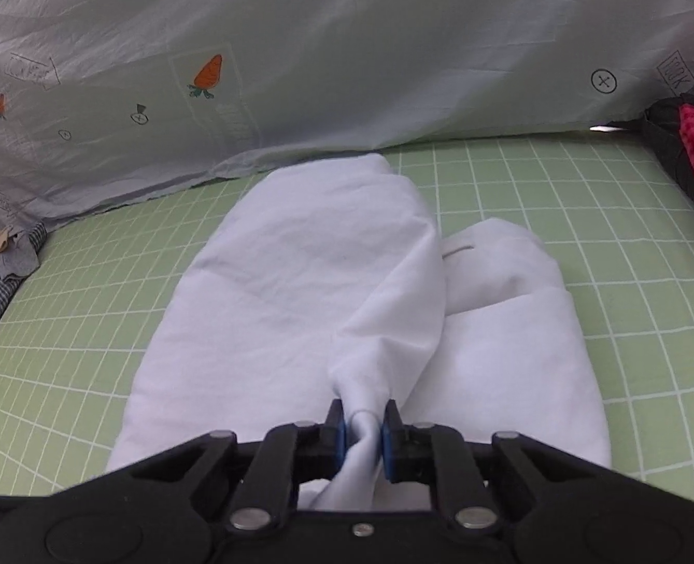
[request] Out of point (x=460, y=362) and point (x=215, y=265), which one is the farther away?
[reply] point (x=215, y=265)
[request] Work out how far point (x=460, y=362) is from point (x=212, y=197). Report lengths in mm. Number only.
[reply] 411
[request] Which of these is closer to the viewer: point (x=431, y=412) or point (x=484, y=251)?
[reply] point (x=431, y=412)
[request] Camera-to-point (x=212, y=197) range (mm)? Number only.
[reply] 474
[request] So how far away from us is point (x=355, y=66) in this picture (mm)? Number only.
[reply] 364
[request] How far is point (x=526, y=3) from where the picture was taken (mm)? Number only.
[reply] 269
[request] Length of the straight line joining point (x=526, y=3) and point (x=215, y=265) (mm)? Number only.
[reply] 358
